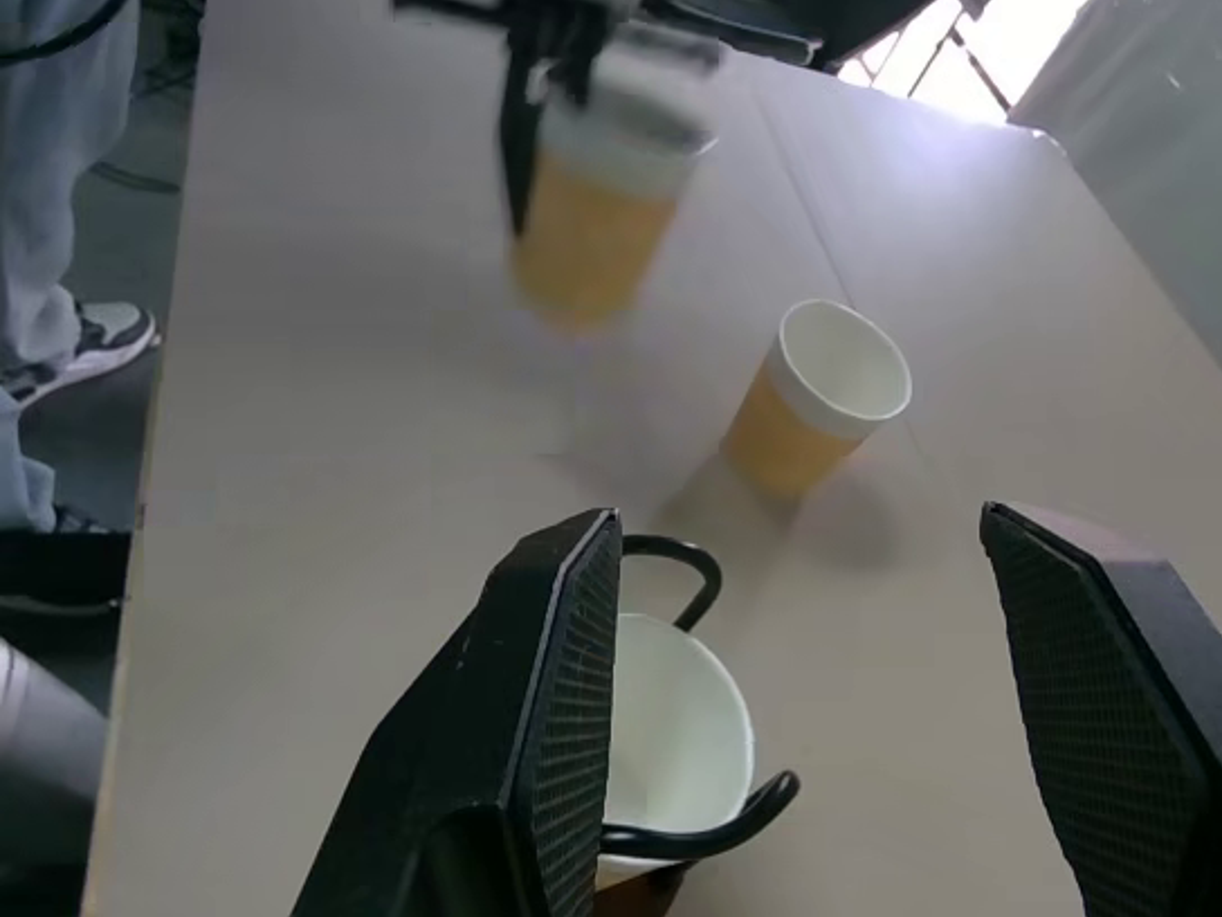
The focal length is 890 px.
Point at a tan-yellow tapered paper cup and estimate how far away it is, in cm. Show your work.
Position in the image: (805, 434)
Endpoints: (779, 492), (866, 319)
Size in the image = √((866 - 779)² + (492 - 319)²) = 194 px
Physical size ≈ 10.0 cm
Depth = focal length × physical size / size in the image = 890 × 10.0 / 194 = 45.9 cm
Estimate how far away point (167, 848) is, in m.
0.275
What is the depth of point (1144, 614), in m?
0.073
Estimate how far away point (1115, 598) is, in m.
0.076
